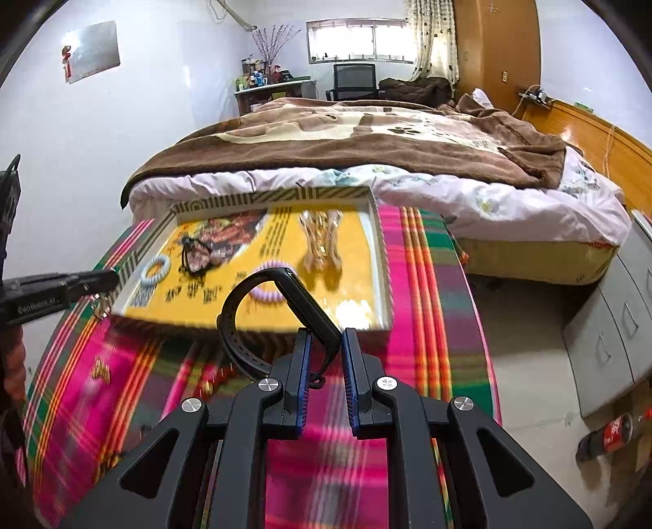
- So how far away from us is pixel (345,416) in this picture? Roughly is fine. Tell me briefly.
- The range from the camera to pixel (345,416) is 0.16 m.
- Quick check: how far is pixel (290,463) from pixel (263,148)? Roughly is fine. Tell me briefly.
- The distance from pixel (290,463) to pixel (263,148) is 0.83 m.
- Which of pixel (298,402) or pixel (290,463) is the shorter distance from the camera? Answer in a sentence.
- Checking pixel (298,402) against pixel (290,463), the one with less depth is pixel (298,402).
- Estimate the extra distance from the camera to pixel (373,116) compared with pixel (263,148). Roughly is fine. Answer in a sentence.
- Relative to the camera, pixel (373,116) is deeper than pixel (263,148) by 0.30 m.
- So how far away from us is pixel (193,182) in this picture? Roughly is fine. Tell me briefly.
- From the lens, pixel (193,182) is about 0.63 m away.
- Depth estimate for pixel (130,276), please. Roughly is fine. Tell me briefly.
- The depth at pixel (130,276) is 0.27 m.
- Measure how far pixel (130,276) and pixel (373,116) are from each other. Roughly is fine. Answer in a sentence.
- A straight line from pixel (130,276) to pixel (373,116) would be 1.20 m long.
